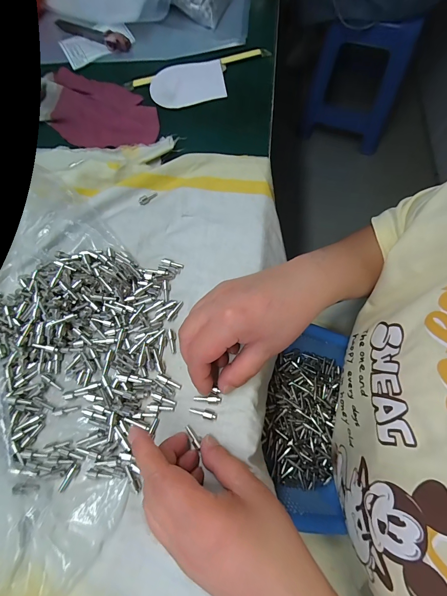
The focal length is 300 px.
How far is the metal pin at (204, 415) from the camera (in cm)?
24.9
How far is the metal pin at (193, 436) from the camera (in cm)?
24.4
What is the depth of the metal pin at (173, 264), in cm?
30.1
